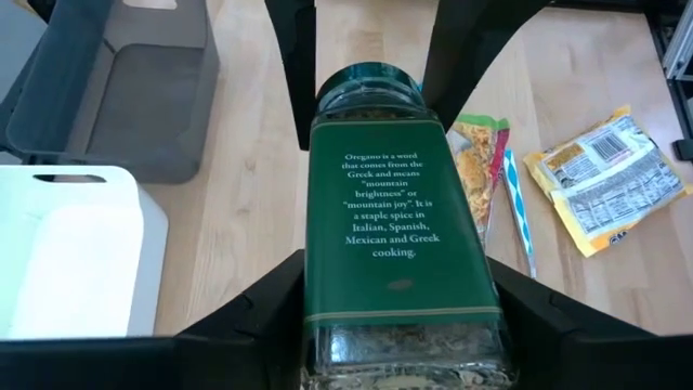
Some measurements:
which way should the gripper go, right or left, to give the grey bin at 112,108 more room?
right
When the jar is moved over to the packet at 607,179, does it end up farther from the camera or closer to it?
farther
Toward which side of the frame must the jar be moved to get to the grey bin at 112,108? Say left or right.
left
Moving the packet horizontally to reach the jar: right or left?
left
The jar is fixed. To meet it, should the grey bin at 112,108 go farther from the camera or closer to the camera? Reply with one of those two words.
closer
